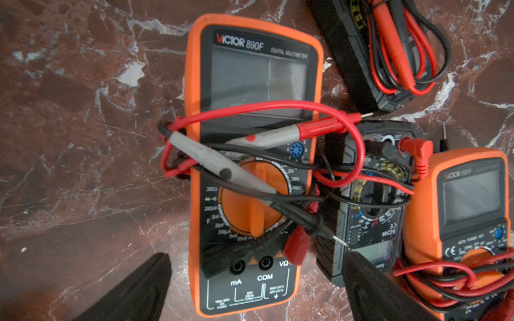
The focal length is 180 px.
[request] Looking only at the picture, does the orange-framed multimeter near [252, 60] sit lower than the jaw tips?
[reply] No.
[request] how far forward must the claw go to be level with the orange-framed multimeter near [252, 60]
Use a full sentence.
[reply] Counting only the direction the gripper points, the orange-framed multimeter near [252, 60] is ahead of the jaw tips by 0.049 metres.
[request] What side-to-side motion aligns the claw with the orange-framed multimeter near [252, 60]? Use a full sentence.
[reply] The lateral shift required before the jaws line up with the orange-framed multimeter near [252, 60] is 0.002 metres to the left.
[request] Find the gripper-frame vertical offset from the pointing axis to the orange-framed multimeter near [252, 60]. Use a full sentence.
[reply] In the tool frame, the up-or-down offset from the tool line to the orange-framed multimeter near [252, 60] is 0.089 metres up.
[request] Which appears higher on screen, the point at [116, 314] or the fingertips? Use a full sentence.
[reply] The fingertips are higher in the photo.
